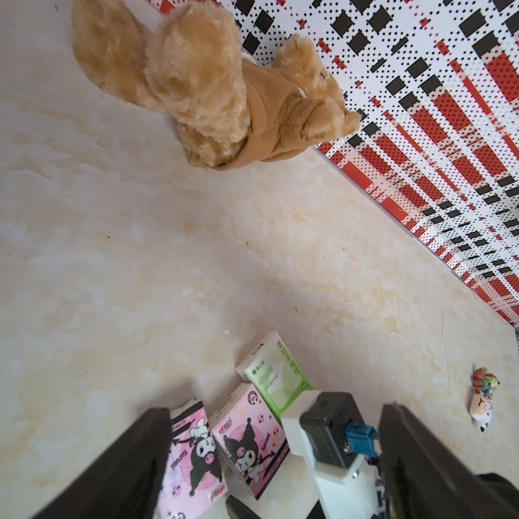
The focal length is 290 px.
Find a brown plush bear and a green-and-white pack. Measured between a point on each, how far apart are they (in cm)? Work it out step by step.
Brown plush bear: pixel (248, 112), depth ≈ 27.4 cm
Green-and-white pack: pixel (268, 368), depth ≈ 29.4 cm
Offset across the image ≈ 23.4 cm
Depth offset = 29.4 − 27.4 = 2.0 cm
Total distance = √(offset across the image² + depth offset²) = √(23.4² + 2.0²) = 23.5 cm
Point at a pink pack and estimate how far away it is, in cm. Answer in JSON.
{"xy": [248, 433], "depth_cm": 26.5}
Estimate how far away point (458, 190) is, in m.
0.543
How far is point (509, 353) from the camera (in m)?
0.731
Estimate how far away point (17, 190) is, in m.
0.238
